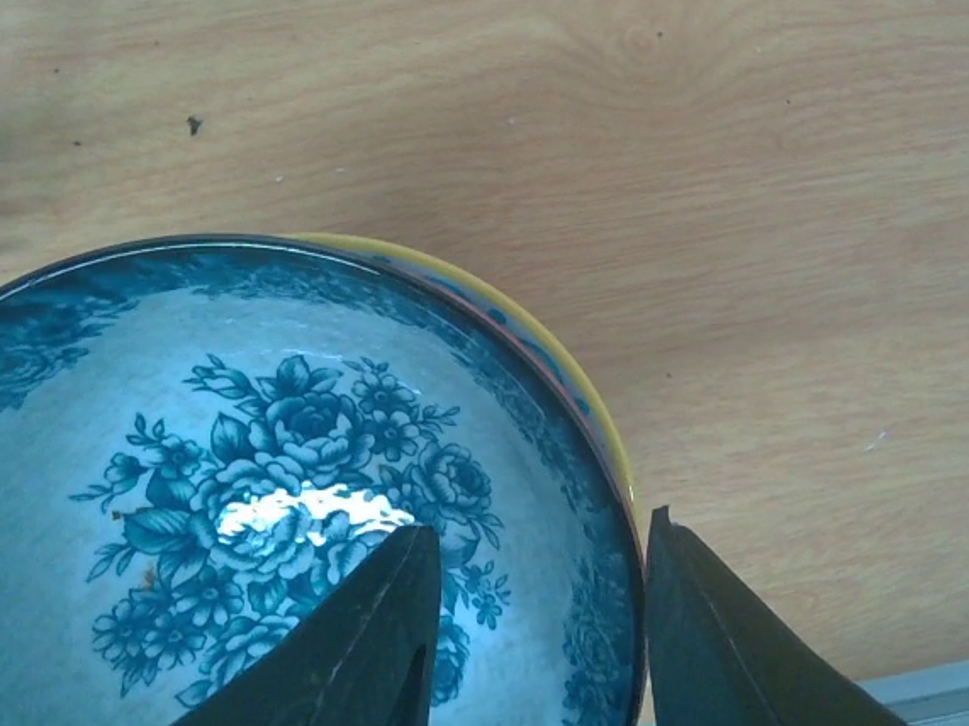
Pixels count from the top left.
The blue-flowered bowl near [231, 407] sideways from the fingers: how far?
5.9 cm to the left

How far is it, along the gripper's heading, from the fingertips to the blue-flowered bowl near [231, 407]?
around 3.5 cm

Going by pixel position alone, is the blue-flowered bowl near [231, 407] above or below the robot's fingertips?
above

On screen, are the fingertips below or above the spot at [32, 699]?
above

